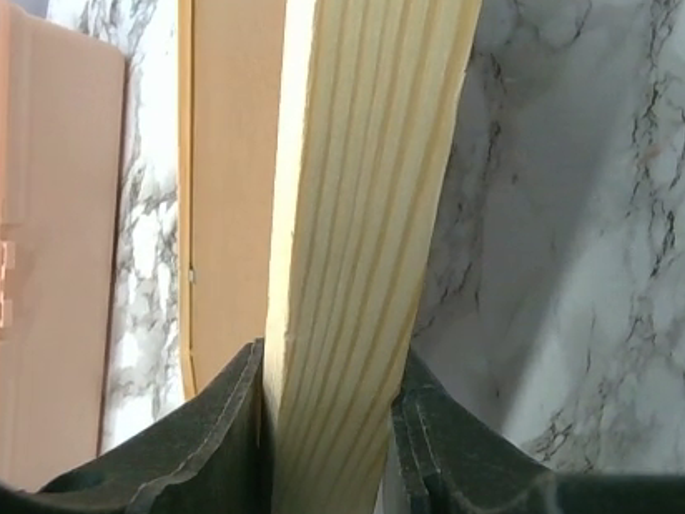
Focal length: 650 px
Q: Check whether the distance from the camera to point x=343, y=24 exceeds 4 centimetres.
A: yes
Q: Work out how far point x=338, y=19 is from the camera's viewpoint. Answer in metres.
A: 0.073 metres
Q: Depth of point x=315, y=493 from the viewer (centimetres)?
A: 11.3 centimetres
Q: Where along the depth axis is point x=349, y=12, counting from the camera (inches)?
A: 2.9 inches
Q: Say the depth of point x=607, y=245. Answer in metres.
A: 0.305 metres
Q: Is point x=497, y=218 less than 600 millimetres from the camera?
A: yes
